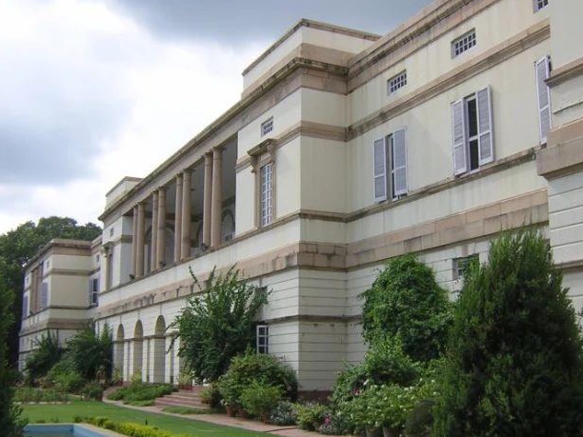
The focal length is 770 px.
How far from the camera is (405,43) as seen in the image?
19.8 m

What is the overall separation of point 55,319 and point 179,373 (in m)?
24.4

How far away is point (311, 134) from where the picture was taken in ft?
69.7

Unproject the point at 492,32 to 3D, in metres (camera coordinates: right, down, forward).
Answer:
(4.41, -4.09, 16.97)

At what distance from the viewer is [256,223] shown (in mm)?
23327

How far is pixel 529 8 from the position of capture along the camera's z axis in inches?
631

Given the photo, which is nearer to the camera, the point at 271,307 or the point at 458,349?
the point at 458,349

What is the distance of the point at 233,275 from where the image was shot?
24.0 m

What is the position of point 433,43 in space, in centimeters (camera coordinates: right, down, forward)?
(347, -427, 1880)

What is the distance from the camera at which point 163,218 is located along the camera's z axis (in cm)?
3355

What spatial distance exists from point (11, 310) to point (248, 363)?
13130mm

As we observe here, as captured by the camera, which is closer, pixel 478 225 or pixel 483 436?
pixel 483 436

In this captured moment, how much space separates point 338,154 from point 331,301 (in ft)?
13.5

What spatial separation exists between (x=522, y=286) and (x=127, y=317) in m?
31.0

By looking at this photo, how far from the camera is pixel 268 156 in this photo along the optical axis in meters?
23.0

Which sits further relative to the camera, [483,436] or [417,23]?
[417,23]

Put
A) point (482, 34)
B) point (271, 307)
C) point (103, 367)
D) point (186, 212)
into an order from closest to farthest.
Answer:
point (482, 34) < point (271, 307) < point (186, 212) < point (103, 367)

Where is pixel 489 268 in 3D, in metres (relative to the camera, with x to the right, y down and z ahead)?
(1.94, 0.50, 7.52)

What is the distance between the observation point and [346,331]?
68.5 feet

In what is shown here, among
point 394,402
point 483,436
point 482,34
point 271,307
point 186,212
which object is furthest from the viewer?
point 186,212

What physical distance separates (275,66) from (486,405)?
58.3ft

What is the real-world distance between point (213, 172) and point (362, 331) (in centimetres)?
989

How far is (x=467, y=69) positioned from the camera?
57.5 feet
